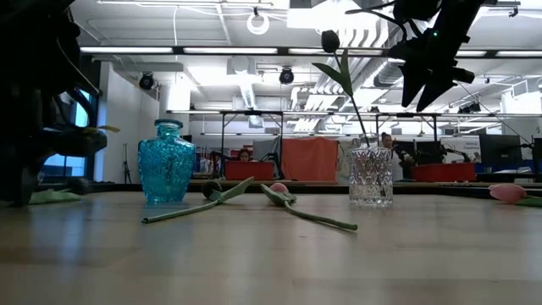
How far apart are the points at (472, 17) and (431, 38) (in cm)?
6.6
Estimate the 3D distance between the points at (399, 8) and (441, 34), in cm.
9.6
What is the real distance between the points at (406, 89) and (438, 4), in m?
0.157
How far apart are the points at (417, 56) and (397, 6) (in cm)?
13.1
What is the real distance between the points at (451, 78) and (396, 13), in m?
0.165
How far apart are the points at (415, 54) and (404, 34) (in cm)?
10.3
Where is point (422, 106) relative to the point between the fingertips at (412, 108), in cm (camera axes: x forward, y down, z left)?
0.0, -0.5, -2.1
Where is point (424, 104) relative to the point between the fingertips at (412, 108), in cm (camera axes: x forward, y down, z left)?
-0.4, -0.8, -2.3
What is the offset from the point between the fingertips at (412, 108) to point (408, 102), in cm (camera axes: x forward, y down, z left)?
-2.2, -0.8, 1.8
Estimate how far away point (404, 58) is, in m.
0.470
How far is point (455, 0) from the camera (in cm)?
46.9
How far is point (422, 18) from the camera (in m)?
0.513
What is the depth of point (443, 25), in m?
0.483
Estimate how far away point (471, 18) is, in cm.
47.0
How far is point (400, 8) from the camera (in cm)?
52.5
